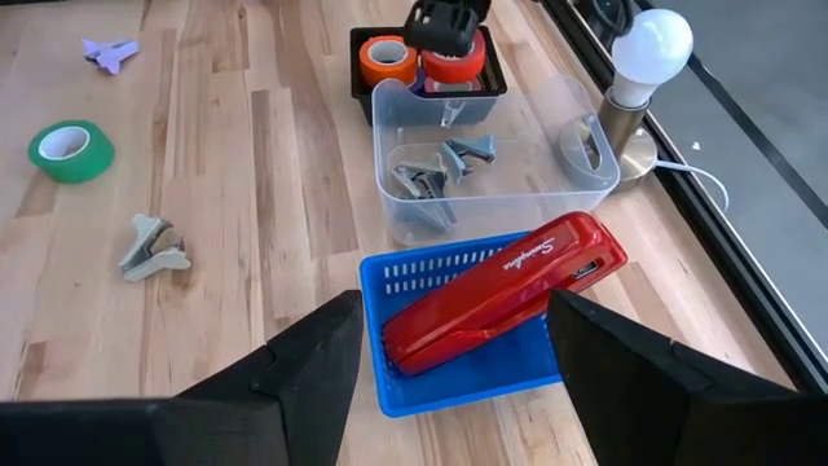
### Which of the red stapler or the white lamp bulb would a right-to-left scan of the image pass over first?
the white lamp bulb

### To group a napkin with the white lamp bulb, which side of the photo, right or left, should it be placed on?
right

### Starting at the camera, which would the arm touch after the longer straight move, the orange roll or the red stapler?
the orange roll

